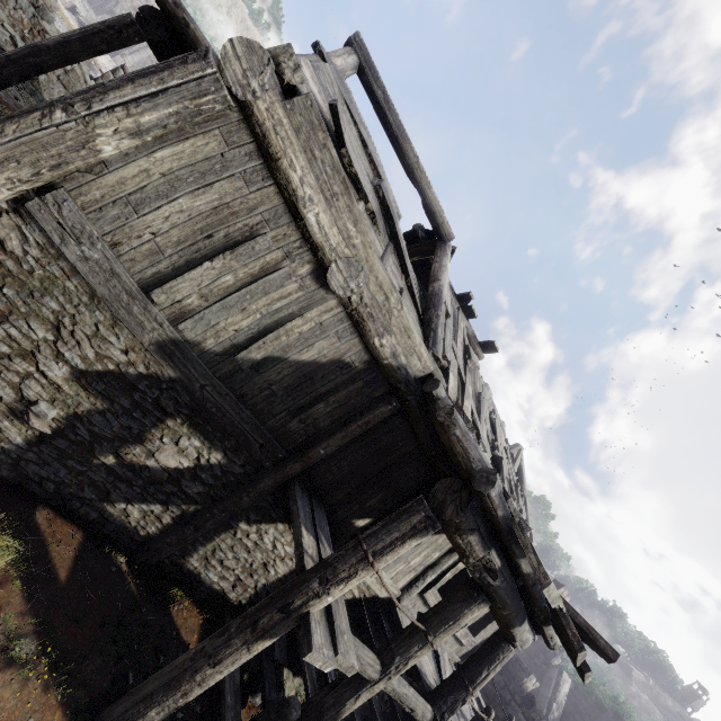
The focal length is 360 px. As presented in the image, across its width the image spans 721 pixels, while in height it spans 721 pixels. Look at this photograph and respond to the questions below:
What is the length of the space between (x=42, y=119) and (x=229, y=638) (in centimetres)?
554

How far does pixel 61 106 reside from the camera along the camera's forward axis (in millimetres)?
3348

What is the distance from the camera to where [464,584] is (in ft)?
18.6

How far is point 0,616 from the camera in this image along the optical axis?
3.77 m

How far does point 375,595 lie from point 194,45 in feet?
39.5

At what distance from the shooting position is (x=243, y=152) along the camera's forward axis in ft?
13.8

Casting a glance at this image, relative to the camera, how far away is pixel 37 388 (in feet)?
14.2

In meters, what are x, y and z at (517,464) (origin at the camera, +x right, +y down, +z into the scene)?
(5.61, 3.72, 12.87)

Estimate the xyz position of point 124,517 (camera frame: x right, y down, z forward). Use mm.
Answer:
(-3519, 2343, 5375)

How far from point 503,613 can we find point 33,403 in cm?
722

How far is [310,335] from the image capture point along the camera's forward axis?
529cm

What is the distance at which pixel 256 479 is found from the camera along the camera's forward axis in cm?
587

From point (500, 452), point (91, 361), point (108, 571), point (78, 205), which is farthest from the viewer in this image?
point (500, 452)

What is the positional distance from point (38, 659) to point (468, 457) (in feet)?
17.4

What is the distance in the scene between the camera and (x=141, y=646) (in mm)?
4898

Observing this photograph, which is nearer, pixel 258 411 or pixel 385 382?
pixel 258 411

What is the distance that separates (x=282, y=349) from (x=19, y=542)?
12.3 feet

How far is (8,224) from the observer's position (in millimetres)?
3701

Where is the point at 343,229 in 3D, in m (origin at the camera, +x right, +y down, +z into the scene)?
(-0.24, -1.77, 4.86)

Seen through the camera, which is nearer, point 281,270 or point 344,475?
point 281,270

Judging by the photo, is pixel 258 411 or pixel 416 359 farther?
pixel 416 359

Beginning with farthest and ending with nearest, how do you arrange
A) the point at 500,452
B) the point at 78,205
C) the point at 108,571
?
1. the point at 500,452
2. the point at 108,571
3. the point at 78,205

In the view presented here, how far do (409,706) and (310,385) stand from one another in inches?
213
